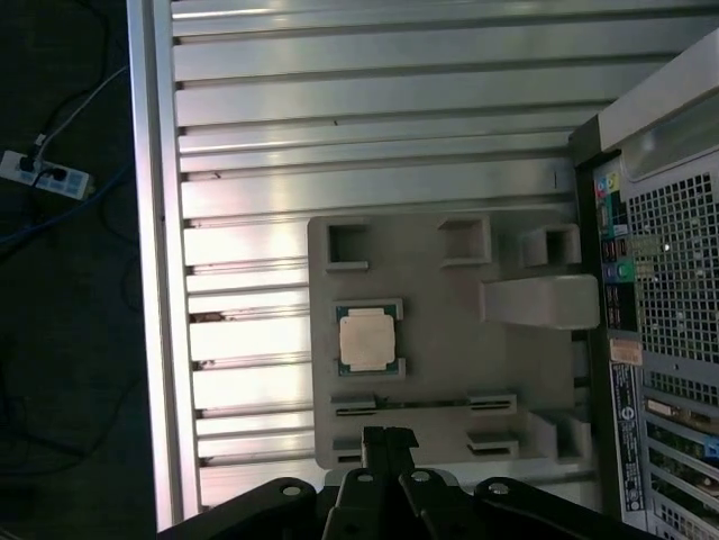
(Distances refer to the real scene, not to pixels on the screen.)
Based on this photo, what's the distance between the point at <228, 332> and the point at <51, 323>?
The vector from the point at <228, 332> to the point at <51, 323> has a length of 106.2 cm.
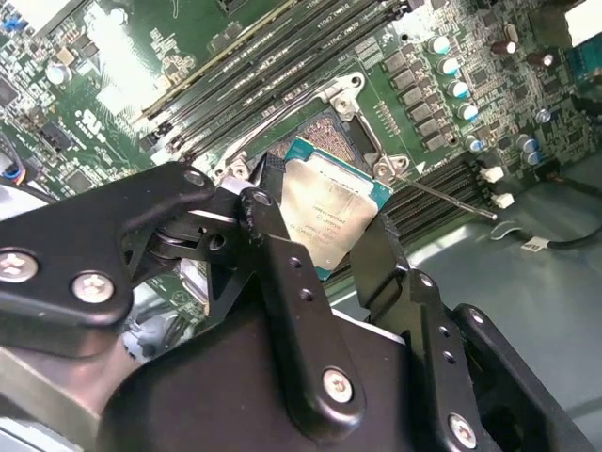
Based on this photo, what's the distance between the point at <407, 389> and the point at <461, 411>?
The vector from the point at <407, 389> to the point at <461, 411> has a length of 1.1 cm.
